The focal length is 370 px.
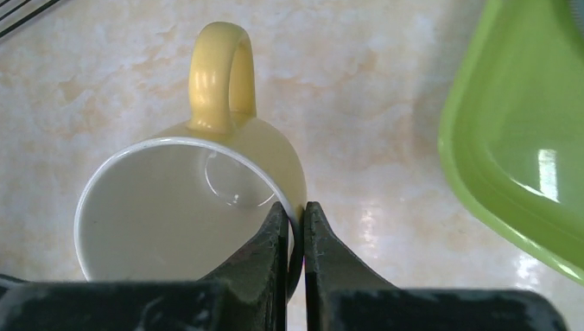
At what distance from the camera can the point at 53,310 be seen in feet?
0.111

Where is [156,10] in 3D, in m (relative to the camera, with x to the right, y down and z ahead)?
(-0.142, -0.164, 0.395)

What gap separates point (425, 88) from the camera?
0.301 meters

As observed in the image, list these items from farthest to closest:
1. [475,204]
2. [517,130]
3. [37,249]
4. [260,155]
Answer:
[37,249], [517,130], [475,204], [260,155]

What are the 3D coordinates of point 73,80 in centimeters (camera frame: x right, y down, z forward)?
(-25.5, -9.9, 44.3)

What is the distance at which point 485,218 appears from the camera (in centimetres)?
21.8

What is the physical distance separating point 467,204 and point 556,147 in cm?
10.8

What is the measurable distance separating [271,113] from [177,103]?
10.8 cm

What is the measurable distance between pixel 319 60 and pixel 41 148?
0.364 m

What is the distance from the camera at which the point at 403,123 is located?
1.013ft

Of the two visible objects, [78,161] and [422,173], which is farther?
[78,161]

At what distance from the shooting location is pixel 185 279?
0.165 metres

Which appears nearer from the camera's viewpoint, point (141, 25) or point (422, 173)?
point (422, 173)

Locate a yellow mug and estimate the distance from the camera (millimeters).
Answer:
[193,206], 183 millimeters

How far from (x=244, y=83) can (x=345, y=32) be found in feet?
0.666

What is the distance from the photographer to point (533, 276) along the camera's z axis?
0.912ft

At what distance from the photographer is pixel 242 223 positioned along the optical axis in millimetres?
193

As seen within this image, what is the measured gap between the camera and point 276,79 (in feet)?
1.146
